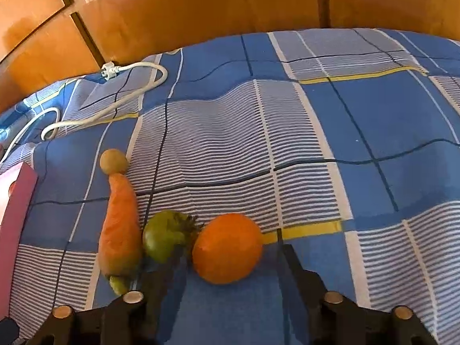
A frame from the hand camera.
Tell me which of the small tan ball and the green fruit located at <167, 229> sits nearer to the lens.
the green fruit
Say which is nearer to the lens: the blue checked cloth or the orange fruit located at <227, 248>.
the orange fruit
